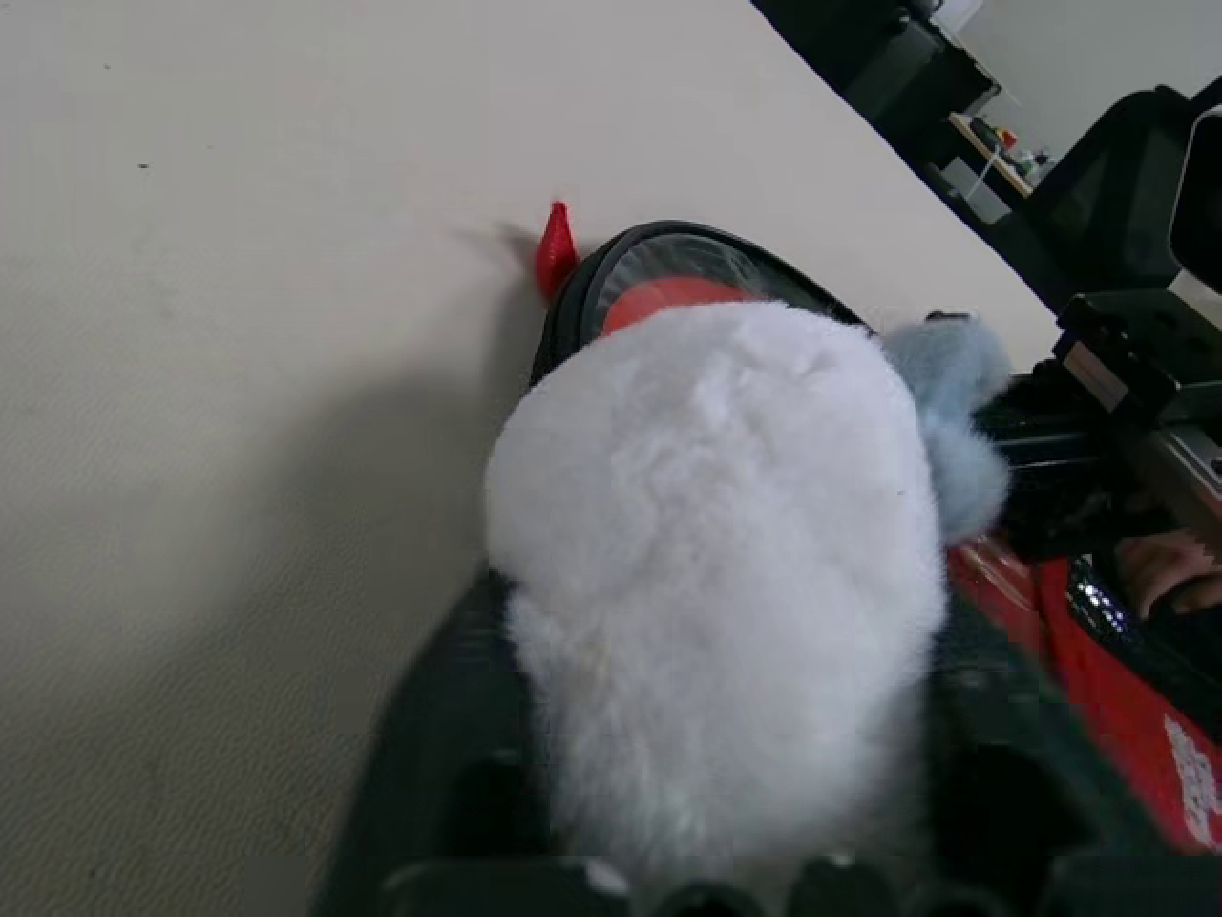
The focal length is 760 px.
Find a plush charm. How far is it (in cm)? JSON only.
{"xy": [715, 520], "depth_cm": 6.7}
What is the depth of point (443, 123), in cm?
20.8
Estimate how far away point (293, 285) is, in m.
0.142
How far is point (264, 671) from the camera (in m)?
0.097
